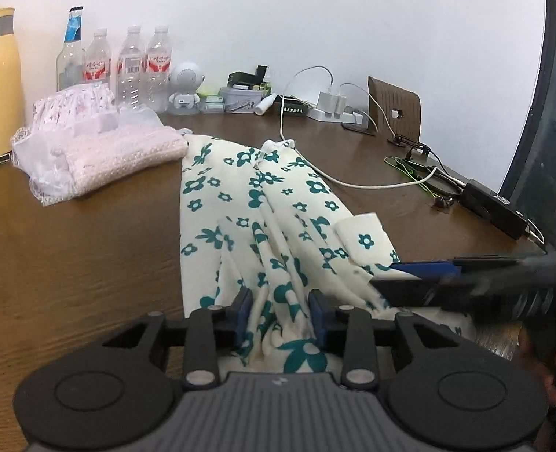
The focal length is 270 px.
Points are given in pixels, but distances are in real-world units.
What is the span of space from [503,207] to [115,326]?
563 millimetres

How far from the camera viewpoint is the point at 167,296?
18.3 centimetres

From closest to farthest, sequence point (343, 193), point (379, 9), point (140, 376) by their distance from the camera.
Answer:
point (140, 376), point (343, 193), point (379, 9)

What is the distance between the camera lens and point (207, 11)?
1.628 feet

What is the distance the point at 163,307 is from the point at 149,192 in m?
0.164

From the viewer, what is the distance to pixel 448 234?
0.333 m

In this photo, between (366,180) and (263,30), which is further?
(263,30)

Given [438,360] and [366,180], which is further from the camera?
[366,180]

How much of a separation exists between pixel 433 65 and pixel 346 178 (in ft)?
3.298

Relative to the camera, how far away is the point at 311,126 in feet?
2.151

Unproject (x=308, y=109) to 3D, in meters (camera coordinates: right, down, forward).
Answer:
(0.088, -0.337, 0.739)

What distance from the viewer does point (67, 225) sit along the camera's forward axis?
215mm

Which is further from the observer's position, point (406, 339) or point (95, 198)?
point (95, 198)

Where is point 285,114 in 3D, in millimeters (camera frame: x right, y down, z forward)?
(20, -308, 715)

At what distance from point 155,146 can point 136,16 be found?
1.363 feet

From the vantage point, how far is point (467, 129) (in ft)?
3.113

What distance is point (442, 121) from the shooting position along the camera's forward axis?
99.3 cm

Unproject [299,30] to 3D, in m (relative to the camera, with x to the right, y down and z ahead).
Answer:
(0.061, -0.568, 0.645)

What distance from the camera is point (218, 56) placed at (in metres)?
0.594

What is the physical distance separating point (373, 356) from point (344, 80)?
36.89 inches

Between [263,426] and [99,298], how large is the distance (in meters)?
0.176

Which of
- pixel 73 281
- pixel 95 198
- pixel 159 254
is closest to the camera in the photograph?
pixel 73 281

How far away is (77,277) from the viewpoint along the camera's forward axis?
0.568 ft
